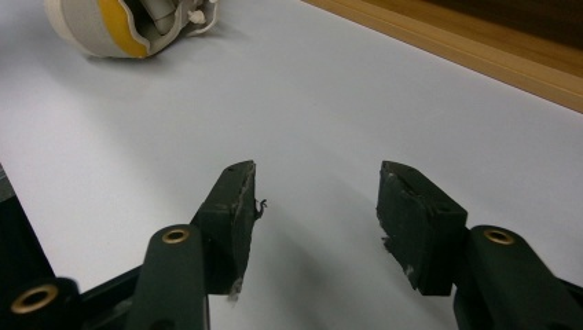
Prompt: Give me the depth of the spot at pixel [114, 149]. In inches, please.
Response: It's about 7.1 in away.

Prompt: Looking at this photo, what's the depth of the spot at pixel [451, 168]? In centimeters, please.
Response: It's about 16.1 cm away.

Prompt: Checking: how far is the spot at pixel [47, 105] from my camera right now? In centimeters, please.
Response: Estimated at 21.1 cm.

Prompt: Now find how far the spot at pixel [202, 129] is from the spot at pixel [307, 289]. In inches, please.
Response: About 4.5 in, straight-line.

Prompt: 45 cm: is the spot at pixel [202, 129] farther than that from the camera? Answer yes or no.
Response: no

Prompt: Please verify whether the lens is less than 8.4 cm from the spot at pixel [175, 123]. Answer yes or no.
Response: no

